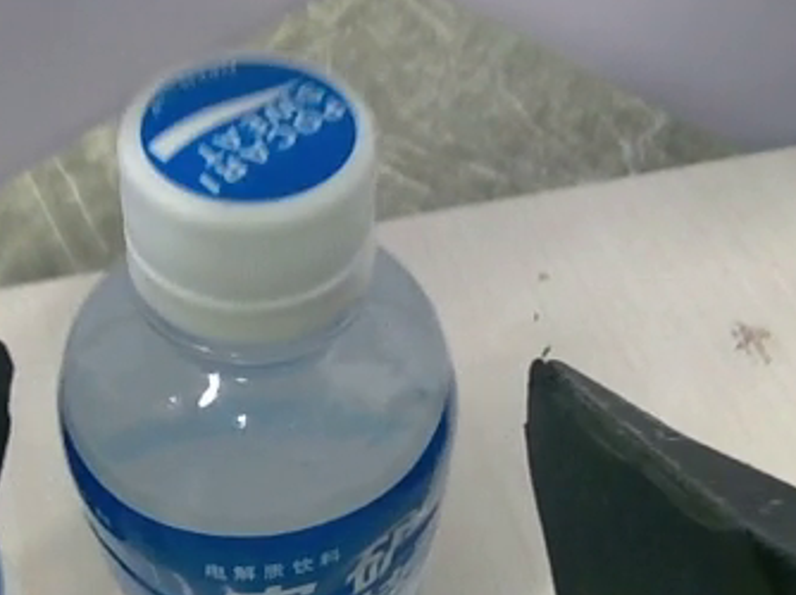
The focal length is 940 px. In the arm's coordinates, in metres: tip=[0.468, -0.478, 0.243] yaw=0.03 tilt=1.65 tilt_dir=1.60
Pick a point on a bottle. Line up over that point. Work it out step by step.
Bottle: pixel (256, 389)
Spot straight below the gripper: (267, 376)
Gap right in the picture ≈ -0.001 m
Gap up in the picture ≈ -0.020 m
Picture right, in the arm's axes = (cos(yaw), sin(yaw)) = (cos(0.03), sin(0.03)) = (1.000, 0.030)
Picture up, in the arm's axes = (-sin(yaw), cos(yaw)) = (-0.030, 1.000)
Move = gap right · picture right + gap up · picture up = -0.001 · (1.000, 0.030) + (-0.020) · (-0.030, 1.000) = (0.000, -0.020) m
Target = tip + move = (0.468, -0.478) + (0.000, -0.020) = (0.468, -0.498) m
Distance to move = √(0.000² + (-0.020)²) = 0.02000 m
Lined up before the move (within 0.02 m)? 0.02000 ≥ 0.02, so no
